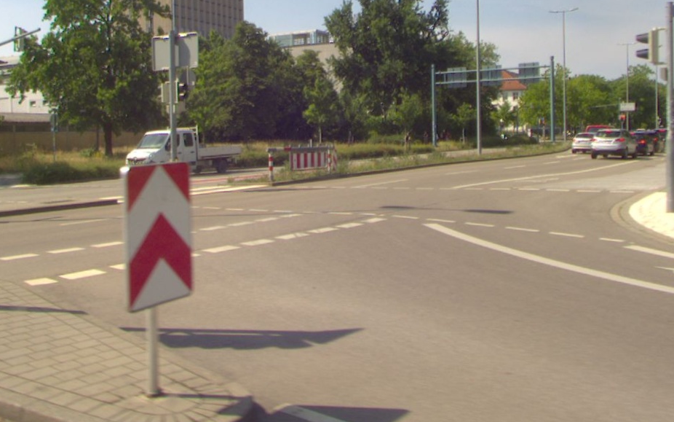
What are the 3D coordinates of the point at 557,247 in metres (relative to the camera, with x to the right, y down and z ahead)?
(2.99, 0.46, 10.16)

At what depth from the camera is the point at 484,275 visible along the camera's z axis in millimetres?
8264

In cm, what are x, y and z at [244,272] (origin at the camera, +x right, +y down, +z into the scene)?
(-106, 67, 822)

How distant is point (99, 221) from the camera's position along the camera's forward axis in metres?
13.5

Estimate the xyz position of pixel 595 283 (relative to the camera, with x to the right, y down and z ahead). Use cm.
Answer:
(275, 73, 804)

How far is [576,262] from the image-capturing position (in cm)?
918

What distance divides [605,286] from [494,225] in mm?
4109

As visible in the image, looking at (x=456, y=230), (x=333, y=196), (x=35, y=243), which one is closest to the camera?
(x=35, y=243)

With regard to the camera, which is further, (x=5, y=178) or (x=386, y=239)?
(x=5, y=178)

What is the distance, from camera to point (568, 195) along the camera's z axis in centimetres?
1628

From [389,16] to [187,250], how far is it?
77.4 metres

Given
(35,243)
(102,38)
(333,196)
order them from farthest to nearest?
(102,38) > (333,196) > (35,243)

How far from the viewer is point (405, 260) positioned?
359 inches

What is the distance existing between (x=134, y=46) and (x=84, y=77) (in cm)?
360

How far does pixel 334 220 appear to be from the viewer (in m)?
12.6

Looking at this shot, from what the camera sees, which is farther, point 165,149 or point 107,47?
point 107,47

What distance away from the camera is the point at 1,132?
4994 cm

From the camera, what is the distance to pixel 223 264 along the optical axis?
28.2 feet

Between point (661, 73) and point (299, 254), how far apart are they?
7498mm

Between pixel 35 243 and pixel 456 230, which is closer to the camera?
pixel 35 243

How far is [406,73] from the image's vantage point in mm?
75262

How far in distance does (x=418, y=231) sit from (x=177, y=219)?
7.55 meters

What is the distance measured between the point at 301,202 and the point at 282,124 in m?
56.4
